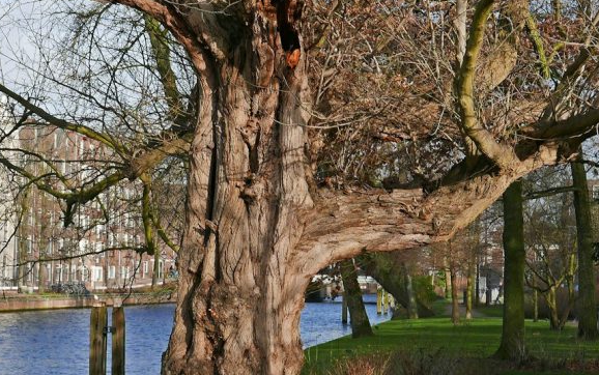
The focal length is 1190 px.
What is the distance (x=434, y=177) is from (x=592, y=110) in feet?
9.24

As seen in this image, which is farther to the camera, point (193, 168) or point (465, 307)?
point (465, 307)

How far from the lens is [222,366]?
12.3 m

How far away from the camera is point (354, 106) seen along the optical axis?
44.4ft

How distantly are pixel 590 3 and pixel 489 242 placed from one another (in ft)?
146

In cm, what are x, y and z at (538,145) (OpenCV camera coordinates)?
(265, -47, 1318)

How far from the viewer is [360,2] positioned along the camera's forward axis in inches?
555

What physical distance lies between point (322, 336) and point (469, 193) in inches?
1433

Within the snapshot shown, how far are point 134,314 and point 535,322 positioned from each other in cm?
3509

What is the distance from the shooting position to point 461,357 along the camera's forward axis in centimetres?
2060

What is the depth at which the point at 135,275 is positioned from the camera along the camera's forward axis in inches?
854

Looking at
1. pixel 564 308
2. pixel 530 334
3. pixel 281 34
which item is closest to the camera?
pixel 281 34

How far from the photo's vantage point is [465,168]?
43.6 ft

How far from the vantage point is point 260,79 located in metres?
12.5

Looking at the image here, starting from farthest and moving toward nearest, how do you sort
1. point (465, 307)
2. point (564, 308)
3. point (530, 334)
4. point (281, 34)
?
point (465, 307) > point (564, 308) > point (530, 334) > point (281, 34)

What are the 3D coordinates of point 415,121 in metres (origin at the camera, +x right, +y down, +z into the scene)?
(1.34, -0.76, 13.81)

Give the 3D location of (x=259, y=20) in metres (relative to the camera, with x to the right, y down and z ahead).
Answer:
(-0.41, -1.71, 12.17)

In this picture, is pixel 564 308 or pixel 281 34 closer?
pixel 281 34

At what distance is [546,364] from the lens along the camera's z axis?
24.2 meters

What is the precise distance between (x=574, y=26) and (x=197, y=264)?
20.7 ft

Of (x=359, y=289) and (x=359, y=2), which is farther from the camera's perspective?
(x=359, y=289)

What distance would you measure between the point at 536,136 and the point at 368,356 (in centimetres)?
913

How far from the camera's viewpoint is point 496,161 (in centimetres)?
1263
